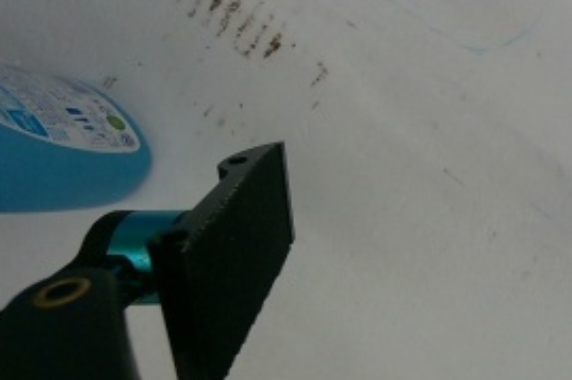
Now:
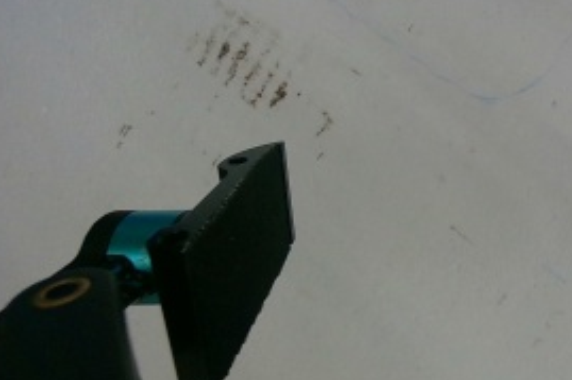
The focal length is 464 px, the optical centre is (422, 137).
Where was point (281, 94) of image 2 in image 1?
[276, 45]
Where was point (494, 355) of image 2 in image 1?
[485, 290]
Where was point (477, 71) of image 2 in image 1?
[467, 24]
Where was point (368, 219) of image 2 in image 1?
[364, 165]
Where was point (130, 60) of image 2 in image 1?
[115, 11]
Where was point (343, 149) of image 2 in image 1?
[338, 98]
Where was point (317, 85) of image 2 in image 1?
[312, 37]
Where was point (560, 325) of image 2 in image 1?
[546, 259]
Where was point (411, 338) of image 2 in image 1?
[406, 278]
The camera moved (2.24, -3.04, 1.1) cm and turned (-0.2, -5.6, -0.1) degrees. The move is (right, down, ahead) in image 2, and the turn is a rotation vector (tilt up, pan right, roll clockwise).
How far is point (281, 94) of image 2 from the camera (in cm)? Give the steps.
In image 1: (276, 45)
Lens distortion: small
Without the rotation = (276, 45) rotated by (0.2, 5.6, 0.1) degrees = (325, 45)
Shift in y = 45 - 94 = -49 px
Pixels from centre = 45 - 137 = -92 px
Depth = (focal length · move down - pixels from centre · move ahead) / shift = (464 · (-3.04) - (-92) · 1.1) / (-49) = (-1410.56 - (-101.2)) / (-49) = -1309.36 / (-49) = 26.7 cm
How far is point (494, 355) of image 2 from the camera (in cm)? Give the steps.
In image 1: (485, 290)
Lens distortion: small
Without the rotation = (485, 290) rotated by (0.2, 5.6, 0.1) degrees = (532, 291)
Shift in y = 291 - 355 = -64 px
Pixels from centre = 291 - 137 = 154 px
Depth = (focal length · move down - pixels from centre · move ahead) / shift = (464 · (-3.04) - 154 · 1.1) / (-64) = (-1410.56 - 169.4) / (-64) = -1579.96 / (-64) = 24.7 cm
